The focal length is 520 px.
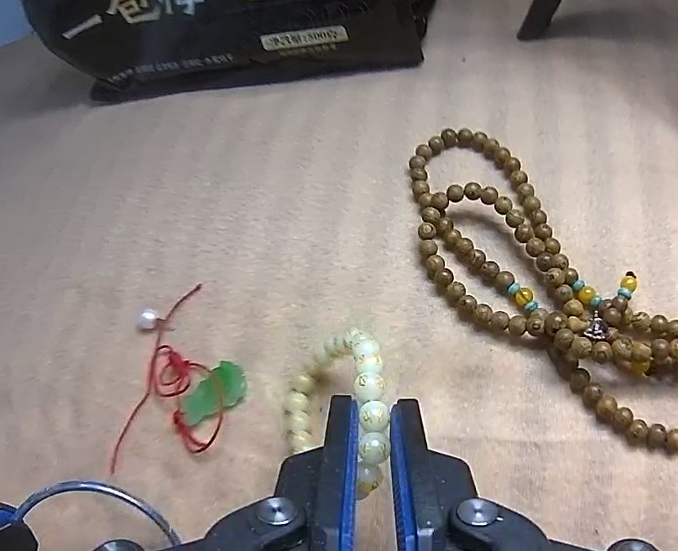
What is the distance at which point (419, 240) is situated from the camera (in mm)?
195

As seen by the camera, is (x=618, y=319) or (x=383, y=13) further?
(x=383, y=13)

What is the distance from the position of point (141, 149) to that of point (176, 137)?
0.025m

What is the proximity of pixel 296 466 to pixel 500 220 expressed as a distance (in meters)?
0.129

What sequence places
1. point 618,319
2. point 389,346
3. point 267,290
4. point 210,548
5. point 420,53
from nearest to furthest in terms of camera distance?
1. point 210,548
2. point 618,319
3. point 389,346
4. point 267,290
5. point 420,53

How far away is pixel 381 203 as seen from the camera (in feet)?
0.684

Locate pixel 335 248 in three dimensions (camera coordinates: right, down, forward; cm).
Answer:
(-0.2, -1.1, 20.5)

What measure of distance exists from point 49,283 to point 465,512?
10.06 inches

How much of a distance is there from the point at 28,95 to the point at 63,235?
8.06 inches

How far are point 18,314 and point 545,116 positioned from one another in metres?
0.292

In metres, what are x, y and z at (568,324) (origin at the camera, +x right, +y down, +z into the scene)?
(0.072, 0.015, 0.152)

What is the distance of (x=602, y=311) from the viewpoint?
15.4 centimetres

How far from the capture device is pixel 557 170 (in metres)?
0.190

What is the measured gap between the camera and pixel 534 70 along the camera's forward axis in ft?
0.710

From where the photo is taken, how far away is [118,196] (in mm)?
266

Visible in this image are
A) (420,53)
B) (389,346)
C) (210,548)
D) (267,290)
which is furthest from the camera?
(420,53)

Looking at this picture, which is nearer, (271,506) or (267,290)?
(271,506)

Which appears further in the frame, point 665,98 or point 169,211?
point 169,211

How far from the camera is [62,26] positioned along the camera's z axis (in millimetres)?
265

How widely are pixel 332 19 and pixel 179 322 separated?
15.7cm

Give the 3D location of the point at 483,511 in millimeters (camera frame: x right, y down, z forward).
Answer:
(24, 40, 78)

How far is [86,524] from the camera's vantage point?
0.185 m

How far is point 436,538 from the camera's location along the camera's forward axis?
0.241ft
